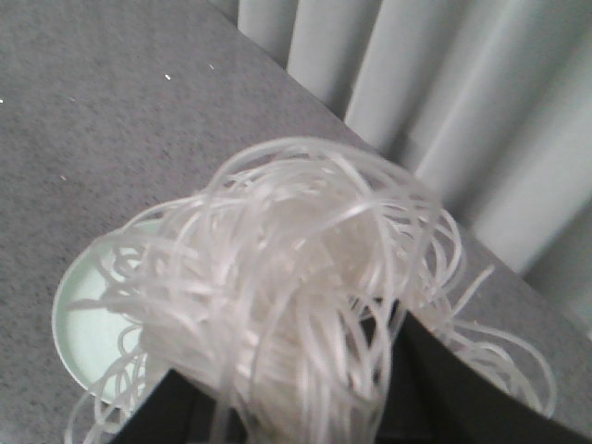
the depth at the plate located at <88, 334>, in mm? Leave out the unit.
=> 391
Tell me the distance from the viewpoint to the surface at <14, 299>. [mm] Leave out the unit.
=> 403
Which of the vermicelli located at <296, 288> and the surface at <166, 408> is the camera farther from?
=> vermicelli located at <296, 288>
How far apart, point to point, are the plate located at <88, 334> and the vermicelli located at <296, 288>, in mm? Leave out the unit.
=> 351
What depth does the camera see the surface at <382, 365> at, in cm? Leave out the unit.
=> 9.0
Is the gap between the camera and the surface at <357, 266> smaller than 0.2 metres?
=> yes
